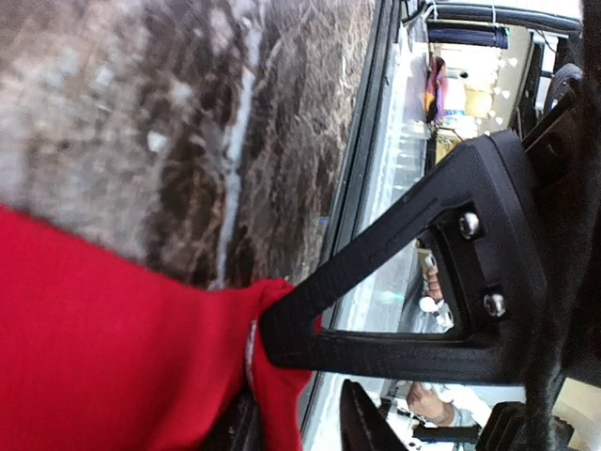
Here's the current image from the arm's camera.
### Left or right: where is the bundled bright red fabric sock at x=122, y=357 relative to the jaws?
Left

